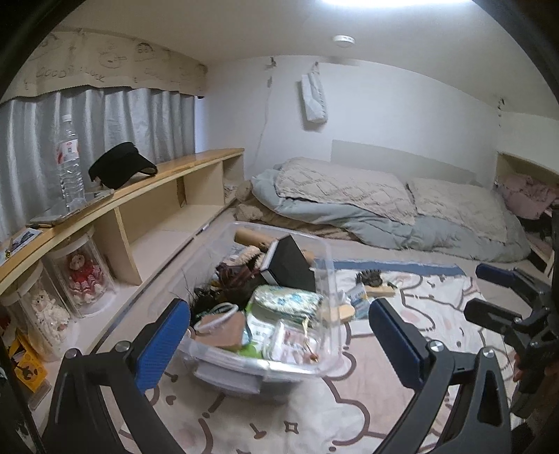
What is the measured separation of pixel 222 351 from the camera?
220 millimetres

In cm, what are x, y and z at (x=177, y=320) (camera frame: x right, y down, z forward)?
(-5.0, 4.0, 9.4)

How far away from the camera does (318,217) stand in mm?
916

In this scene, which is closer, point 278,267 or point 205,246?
point 278,267

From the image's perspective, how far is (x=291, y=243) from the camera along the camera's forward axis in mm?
454

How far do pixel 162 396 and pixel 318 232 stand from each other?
33.71 inches

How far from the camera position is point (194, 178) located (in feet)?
3.556

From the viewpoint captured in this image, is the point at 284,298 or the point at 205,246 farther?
the point at 205,246

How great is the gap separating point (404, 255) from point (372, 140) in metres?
0.751

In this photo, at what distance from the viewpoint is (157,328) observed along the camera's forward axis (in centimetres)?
7.9

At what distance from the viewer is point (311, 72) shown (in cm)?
99.6

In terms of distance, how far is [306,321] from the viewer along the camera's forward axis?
0.307 m

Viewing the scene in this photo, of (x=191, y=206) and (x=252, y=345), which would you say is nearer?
(x=252, y=345)

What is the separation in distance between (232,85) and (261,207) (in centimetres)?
88.6

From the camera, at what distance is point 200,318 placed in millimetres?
338

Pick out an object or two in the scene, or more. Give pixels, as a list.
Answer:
- clear bin (324, 265)

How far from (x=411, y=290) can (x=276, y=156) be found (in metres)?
1.082

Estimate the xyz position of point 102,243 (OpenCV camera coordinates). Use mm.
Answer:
(-517, 10, 481)
